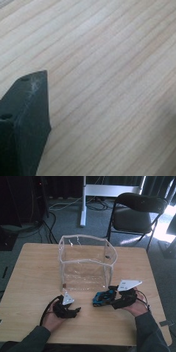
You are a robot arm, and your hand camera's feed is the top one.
Who's farther from the camera here, the surface at (49, 15) or the surface at (122, 126)? Return JSON. -> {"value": "surface at (49, 15)"}
Can you tell how far the surface at (36, 55) is from the camera? [centimetres] Return JSON. -> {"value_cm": 12.5}
Which is closer: the surface at (139, 116), the surface at (33, 96)? Return JSON. -> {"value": "surface at (33, 96)"}
What's the camera's distance to the surface at (150, 75)? [centimetres] Return JSON. -> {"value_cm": 11.9}
How far back from the lens is the surface at (106, 57)? [centimetres] Return JSON. -> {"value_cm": 12.4}
